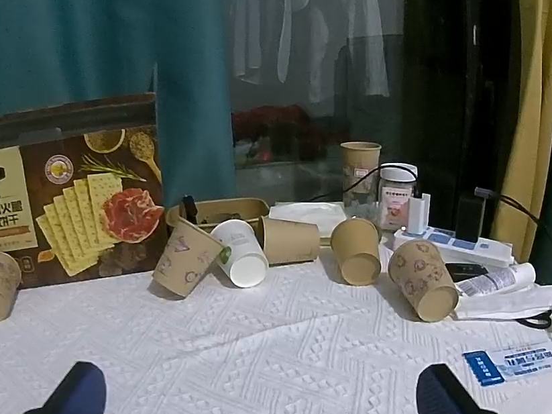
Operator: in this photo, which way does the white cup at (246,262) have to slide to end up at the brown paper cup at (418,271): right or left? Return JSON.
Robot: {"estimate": "right"}
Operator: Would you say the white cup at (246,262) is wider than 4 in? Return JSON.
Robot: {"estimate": false}
